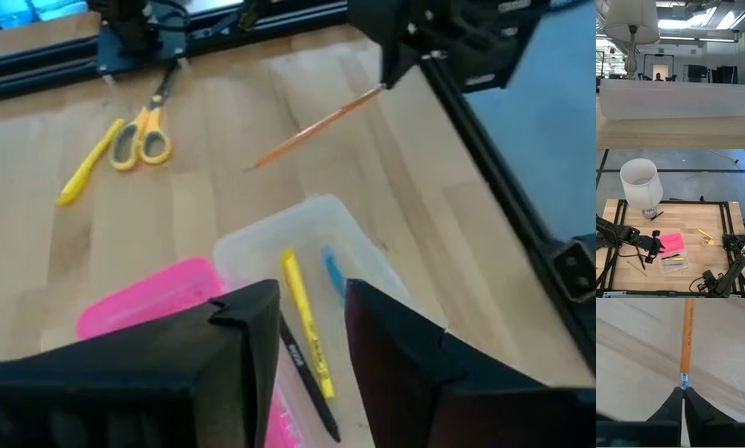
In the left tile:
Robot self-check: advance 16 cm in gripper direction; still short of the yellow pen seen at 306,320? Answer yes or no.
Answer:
yes
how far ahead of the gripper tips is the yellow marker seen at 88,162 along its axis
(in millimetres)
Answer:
383 mm
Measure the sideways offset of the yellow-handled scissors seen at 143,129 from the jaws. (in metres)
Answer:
left by 0.161 m
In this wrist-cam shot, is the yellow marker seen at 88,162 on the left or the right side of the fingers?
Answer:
left
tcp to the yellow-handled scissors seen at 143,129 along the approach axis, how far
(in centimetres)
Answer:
41.4 cm
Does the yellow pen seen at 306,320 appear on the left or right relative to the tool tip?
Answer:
right
